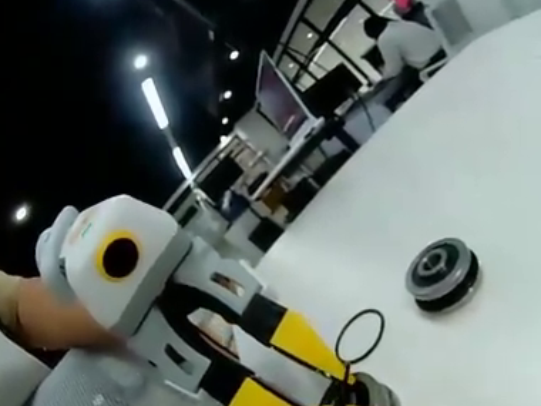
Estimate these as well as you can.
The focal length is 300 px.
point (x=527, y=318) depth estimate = 3.3 in
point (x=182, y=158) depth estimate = 171.6 in
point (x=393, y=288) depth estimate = 7.4 in
